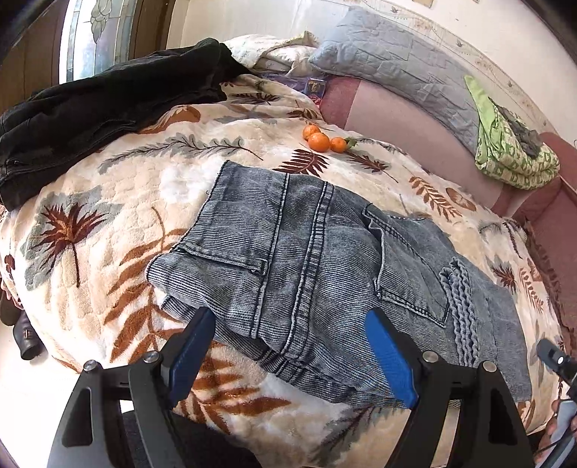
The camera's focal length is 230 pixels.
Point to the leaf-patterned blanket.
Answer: (103,202)
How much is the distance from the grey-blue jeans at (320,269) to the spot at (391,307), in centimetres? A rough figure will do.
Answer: around 6 cm
